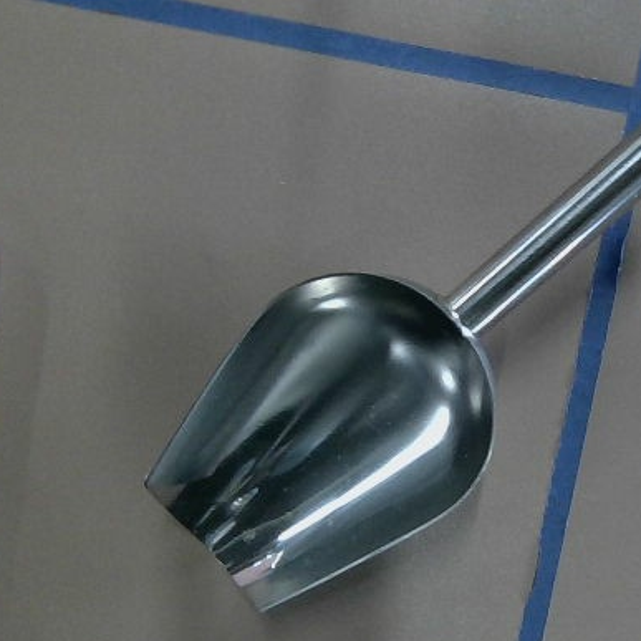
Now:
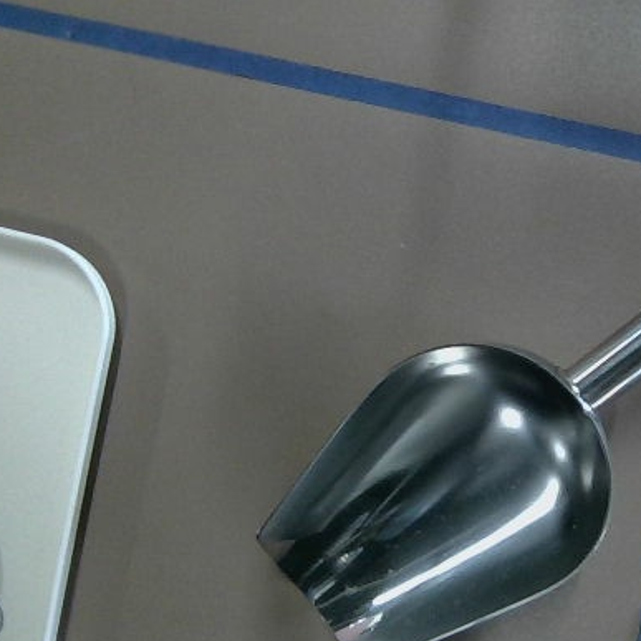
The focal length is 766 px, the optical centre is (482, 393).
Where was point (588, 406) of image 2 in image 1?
[469, 331]
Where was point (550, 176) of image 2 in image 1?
[429, 108]
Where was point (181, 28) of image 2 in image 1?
out of view
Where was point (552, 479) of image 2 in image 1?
[442, 409]
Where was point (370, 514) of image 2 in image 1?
[262, 454]
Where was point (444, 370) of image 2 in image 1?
[326, 302]
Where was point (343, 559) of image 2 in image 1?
[237, 503]
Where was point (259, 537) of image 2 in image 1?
[147, 484]
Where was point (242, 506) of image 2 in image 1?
[133, 456]
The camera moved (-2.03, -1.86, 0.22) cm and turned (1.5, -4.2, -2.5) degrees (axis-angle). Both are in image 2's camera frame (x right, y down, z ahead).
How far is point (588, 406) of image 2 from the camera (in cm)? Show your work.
Same point in image 1: (469, 331)
Lens distortion: small
Corrected for the turn = (469, 331) rotated by (-1.5, 4.2, 2.5) degrees = (527, 352)
Parallax in x = 527 - 588 = -61 px
Pixels from centre = 527 - 482 = 45 px
Depth = (focal length * move right - pixels from centre * move ahead) / parallax = (766 * (-2.03) - 45 * 0.22) / (-61) = (-1554.98 - 9.9) / (-61) = -1564.88 / (-61) = 25.7 cm
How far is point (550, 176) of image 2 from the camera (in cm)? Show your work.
Same point in image 1: (429, 108)
Lens distortion: small
Corrected for the turn = (429, 108) rotated by (-1.5, 4.2, 2.5) degrees = (497, 130)
Parallax in x = 497 - 550 = -53 px
Pixels from centre = 497 - 482 = 15 px
Depth = (focal length * move right - pixels from centre * move ahead) / parallax = (766 * (-2.03) - 15 * 0.22) / (-53) = (-1554.98 - 3.3) / (-53) = -1558.28 / (-53) = 29.4 cm
